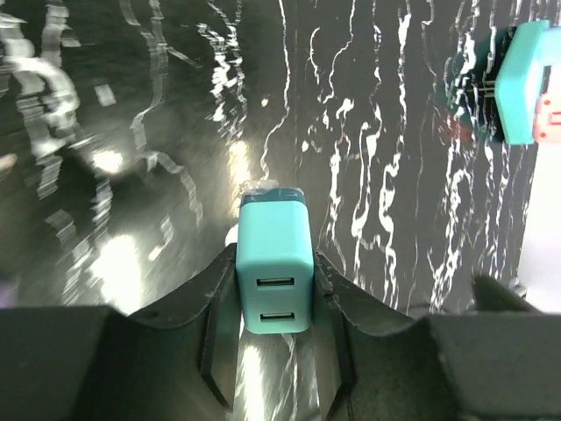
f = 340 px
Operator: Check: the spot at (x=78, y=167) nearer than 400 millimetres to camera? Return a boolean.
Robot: True
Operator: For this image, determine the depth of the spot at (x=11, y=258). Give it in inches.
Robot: About 6.8 inches.
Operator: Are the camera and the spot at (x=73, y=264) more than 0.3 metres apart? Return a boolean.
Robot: False
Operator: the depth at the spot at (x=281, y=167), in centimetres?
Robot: About 26.1 centimetres.
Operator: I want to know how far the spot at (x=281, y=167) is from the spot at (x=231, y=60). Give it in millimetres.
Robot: About 82 millimetres.
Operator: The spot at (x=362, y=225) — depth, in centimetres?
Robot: About 33.1 centimetres.
